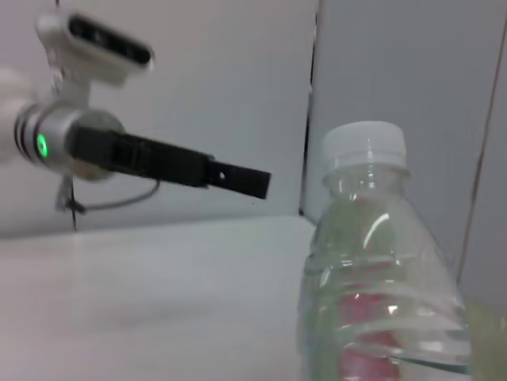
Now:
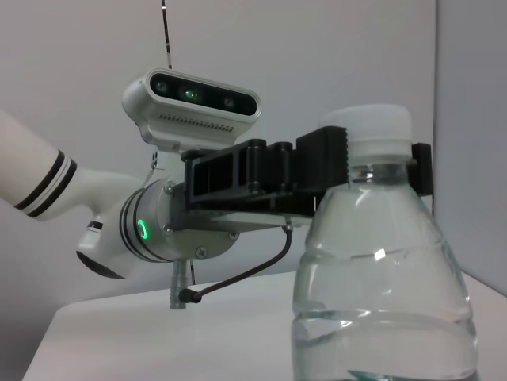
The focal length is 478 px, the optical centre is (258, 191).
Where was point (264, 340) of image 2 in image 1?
[140, 285]
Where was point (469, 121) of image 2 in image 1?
[337, 100]
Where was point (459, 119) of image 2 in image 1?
[330, 97]
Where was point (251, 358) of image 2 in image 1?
[125, 300]
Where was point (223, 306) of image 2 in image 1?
[102, 254]
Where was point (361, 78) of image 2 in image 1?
[249, 49]
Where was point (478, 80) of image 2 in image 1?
[346, 65]
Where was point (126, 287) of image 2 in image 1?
[3, 233]
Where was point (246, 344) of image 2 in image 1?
[122, 288]
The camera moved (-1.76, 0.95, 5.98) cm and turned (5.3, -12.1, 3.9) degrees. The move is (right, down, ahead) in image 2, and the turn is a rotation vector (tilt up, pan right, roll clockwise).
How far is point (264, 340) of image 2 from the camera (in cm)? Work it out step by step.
Same point in image 1: (140, 285)
Lens distortion: small
Corrected for the turn = (140, 285) rotated by (-5.3, 12.1, -3.9) degrees = (250, 333)
Disparity in x = 250 - 264 = -14 px
Pixels from centre = 250 - 258 = -8 px
Depth = (focal length * move right - pixels from centre * move ahead) / disparity = (478 * (-1.76) - (-8) * 5.98) / (-14) = (-841.28 - (-47.84)) / (-14) = -793.44 / (-14) = 56.7 cm
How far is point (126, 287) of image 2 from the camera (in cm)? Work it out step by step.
Same point in image 1: (3, 233)
Lens distortion: small
Corrected for the turn = (3, 233) rotated by (-5.3, 12.1, -3.9) degrees = (123, 286)
Disparity in x = 123 - 126 = -3 px, too small to triangulate
Depth by eye ≈ 73.2 cm
